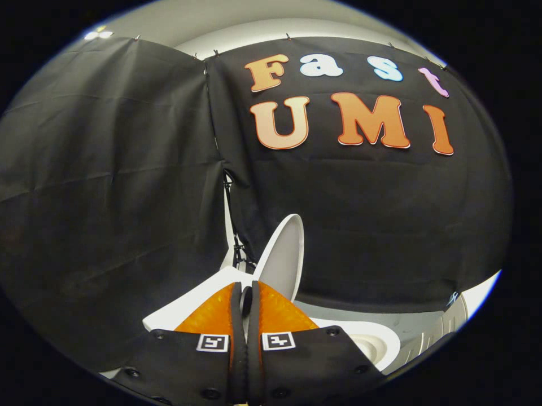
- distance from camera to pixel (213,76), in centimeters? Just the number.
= 107
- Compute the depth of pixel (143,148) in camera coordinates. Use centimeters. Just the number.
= 68
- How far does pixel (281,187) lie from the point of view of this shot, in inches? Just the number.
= 45
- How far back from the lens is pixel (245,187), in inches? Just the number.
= 52
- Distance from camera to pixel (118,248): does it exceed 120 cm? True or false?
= False.
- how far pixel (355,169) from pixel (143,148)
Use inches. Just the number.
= 42
